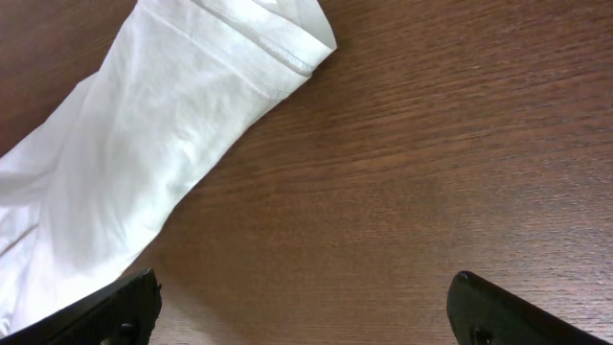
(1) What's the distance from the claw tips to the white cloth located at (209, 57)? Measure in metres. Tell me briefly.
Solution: 0.15 m, roughly.
